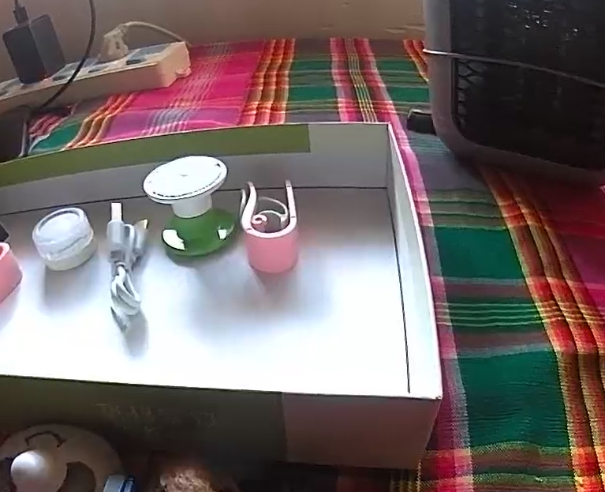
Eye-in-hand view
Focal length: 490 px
### Looking from the camera, how much further away is point (218, 1) than point (264, 146)? Answer in a sentence.
The distance from the camera to point (218, 1) exceeds that to point (264, 146) by 29.0 cm.

### What's the camera depth reading for point (334, 15)? Answer in a sentence.
Seen from the camera, point (334, 15) lies at a depth of 51.7 cm.

### Need depth of point (451, 163) from the camera. Answer in a sentence.
The depth of point (451, 163) is 26.0 cm.

### Tell me: point (119, 345) or point (80, 149), which is nearer the camera? Answer in a sentence.
From the camera's viewpoint, the closer of point (119, 345) and point (80, 149) is point (119, 345).

### From this vantage point, how far off is point (156, 354)? Answer in a sentence.
Point (156, 354) appears at a camera distance of 16.1 cm.

